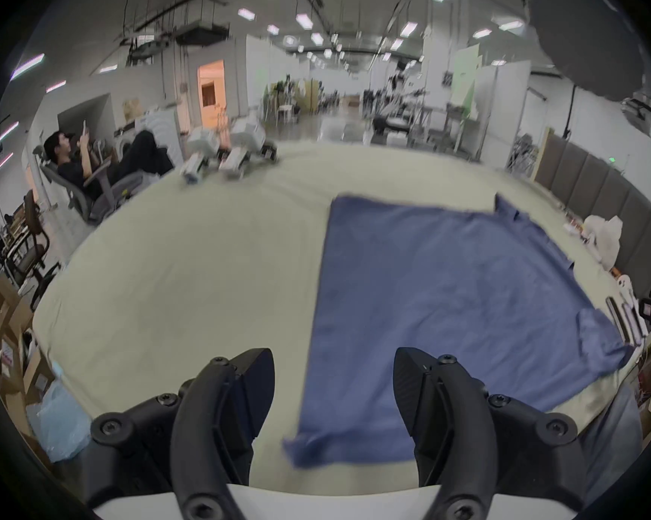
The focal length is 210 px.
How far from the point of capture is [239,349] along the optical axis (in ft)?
0.771

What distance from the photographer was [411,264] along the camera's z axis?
0.346 meters

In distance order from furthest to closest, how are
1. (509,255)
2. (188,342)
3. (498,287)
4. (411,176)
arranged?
(411,176) → (509,255) → (498,287) → (188,342)

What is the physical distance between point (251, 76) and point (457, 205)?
23.193 feet

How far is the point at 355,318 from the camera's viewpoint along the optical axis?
0.270 meters

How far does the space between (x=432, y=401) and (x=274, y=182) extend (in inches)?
25.29

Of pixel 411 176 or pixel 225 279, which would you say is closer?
pixel 225 279

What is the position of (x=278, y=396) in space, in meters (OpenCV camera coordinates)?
(-0.053, 0.148, 0.198)

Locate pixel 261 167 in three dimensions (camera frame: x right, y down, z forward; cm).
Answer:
(-23.8, -34.0, 71.7)

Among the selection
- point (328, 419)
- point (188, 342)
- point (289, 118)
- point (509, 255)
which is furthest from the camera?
point (289, 118)

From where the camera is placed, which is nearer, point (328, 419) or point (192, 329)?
point (328, 419)

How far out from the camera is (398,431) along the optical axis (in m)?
0.161

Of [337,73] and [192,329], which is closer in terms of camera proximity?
[192,329]

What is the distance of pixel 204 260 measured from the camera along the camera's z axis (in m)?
0.350

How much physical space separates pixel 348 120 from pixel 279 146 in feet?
16.046

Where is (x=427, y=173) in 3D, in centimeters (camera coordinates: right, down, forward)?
(38.4, -33.0, 70.3)

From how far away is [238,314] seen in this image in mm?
272

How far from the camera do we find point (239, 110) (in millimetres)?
5107

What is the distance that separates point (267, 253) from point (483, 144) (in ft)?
12.362

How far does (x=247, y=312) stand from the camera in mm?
276

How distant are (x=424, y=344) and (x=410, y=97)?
13.987ft

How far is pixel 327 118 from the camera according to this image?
491.6 centimetres

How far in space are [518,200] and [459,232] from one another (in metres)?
0.547
